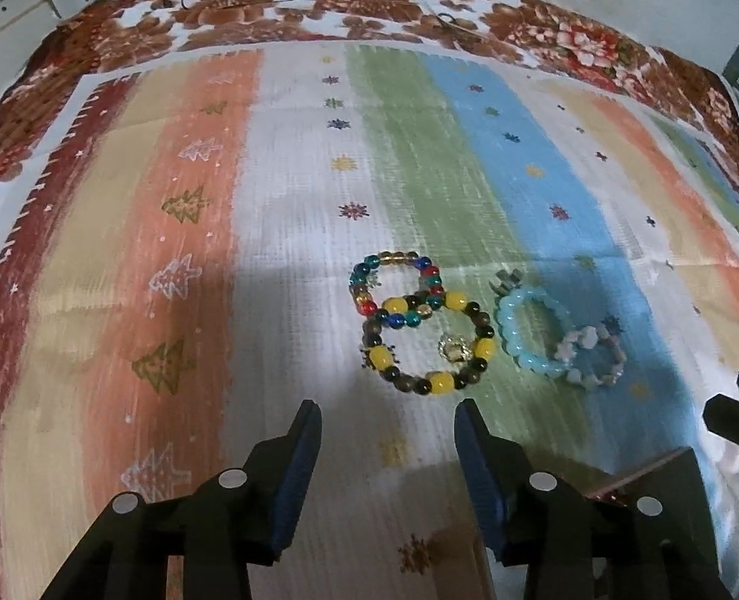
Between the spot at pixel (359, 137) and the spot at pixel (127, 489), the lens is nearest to the spot at pixel (127, 489).
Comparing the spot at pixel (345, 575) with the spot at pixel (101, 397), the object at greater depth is the spot at pixel (101, 397).
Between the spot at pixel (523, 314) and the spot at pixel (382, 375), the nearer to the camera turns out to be the spot at pixel (382, 375).
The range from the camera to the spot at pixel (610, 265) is 288 mm.
